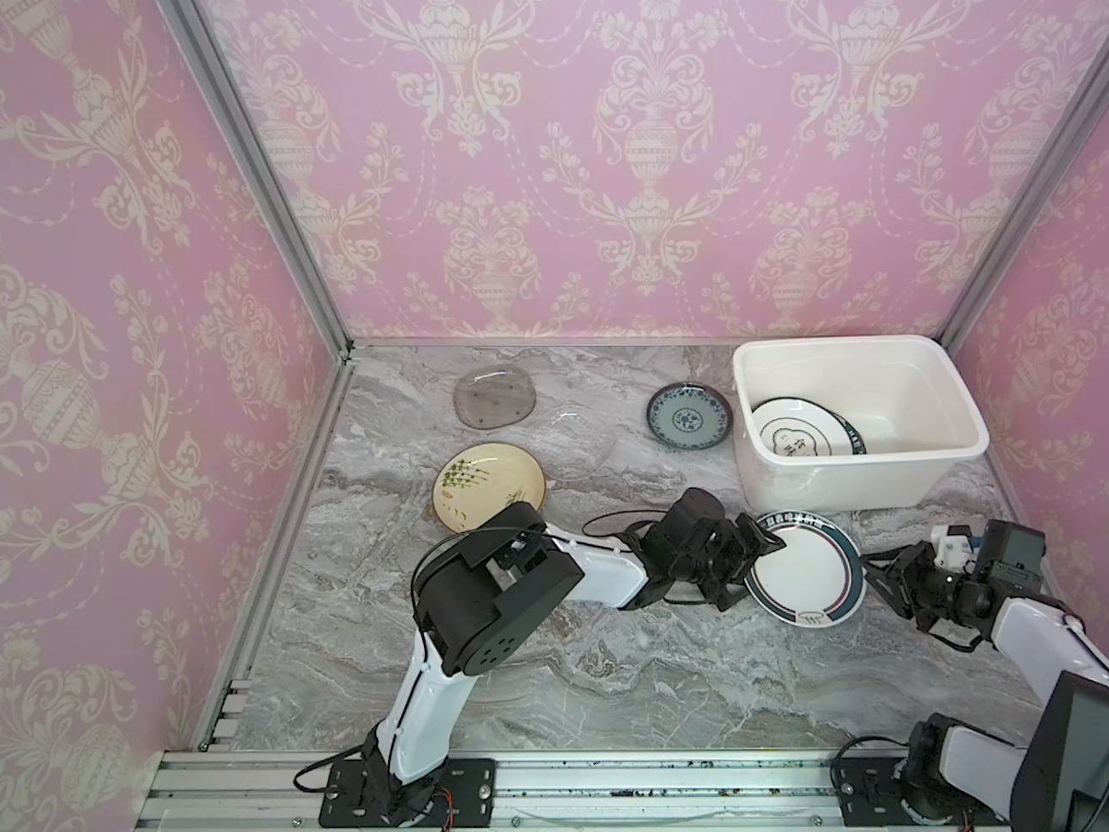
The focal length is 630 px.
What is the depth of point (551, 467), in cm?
105.5
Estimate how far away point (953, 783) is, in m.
0.630
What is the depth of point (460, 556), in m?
0.550
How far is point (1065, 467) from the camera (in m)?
0.963
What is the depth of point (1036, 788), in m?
0.448
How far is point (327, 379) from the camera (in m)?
1.248
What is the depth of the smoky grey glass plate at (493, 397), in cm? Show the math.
True span ≈ 15.1 cm
Opposite edges: (451, 397), (535, 397)
Apparent span = 535 - 451 = 84 px
Depth = focal length · true span / apparent span = 630 · 15.1 / 84 = 113.2 cm
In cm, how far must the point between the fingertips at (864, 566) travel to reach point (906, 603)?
9.6
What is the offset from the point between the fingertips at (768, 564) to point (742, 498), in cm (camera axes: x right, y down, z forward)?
-1.4, -7.7, 11.1
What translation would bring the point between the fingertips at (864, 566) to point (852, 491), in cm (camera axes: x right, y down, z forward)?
2.2, -9.1, 10.2
